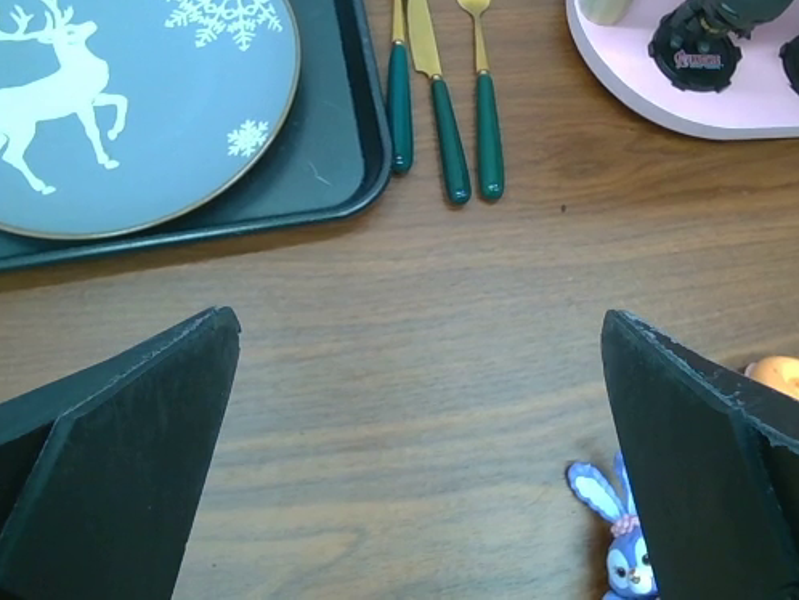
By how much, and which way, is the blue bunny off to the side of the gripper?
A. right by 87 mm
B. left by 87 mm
A. right by 87 mm
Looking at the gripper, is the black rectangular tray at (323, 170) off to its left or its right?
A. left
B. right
A. left
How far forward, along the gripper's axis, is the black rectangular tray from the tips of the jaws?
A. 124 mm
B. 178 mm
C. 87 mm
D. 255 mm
B. 178 mm
